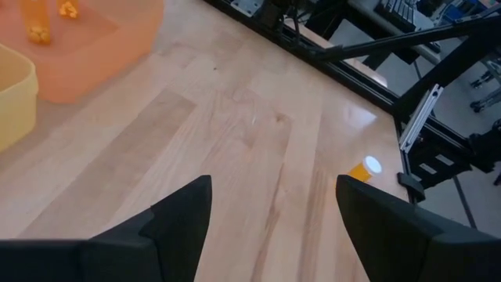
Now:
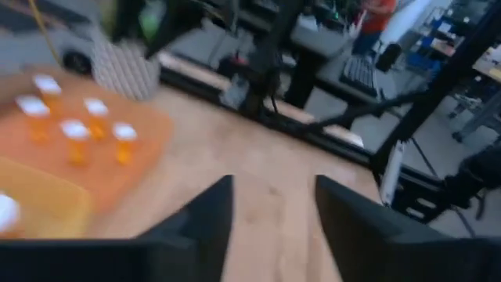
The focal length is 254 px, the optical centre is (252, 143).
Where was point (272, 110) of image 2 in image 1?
[293, 28]
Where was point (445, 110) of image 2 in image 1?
[469, 77]
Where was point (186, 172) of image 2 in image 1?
[177, 78]
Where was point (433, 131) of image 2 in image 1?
[451, 97]
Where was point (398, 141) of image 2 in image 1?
[436, 85]
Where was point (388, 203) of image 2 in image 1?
[405, 152]
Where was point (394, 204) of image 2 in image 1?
[409, 155]
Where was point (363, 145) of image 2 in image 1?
[387, 87]
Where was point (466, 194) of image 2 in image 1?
[491, 157]
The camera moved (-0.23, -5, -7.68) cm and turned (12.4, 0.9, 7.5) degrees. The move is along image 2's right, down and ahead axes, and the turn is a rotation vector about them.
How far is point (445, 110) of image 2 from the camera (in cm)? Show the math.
In image 1: (469, 77)
Lens distortion: small
Without the rotation = (469, 77) rotated by (-12.4, -0.9, -7.5) degrees = (447, 108)
Disparity in x = 447 - 445 = 2 px, too small to triangulate
Depth ≈ 475.0 cm
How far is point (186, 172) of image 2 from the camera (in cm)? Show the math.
In image 1: (177, 78)
Lens distortion: small
Without the rotation = (177, 78) rotated by (-12.4, -0.9, -7.5) degrees = (171, 144)
Disparity in y = 144 - 172 = -28 px
Pixels from centre = 144 - 143 = 1 px
Depth = (focal length × move down - pixels from centre × move ahead) / disparity = (254 × (-5) - 1 × (-7.68)) / (-28) = (-1270 - (-7.68)) / (-28) = -1262.32 / (-28) = 45.1 cm
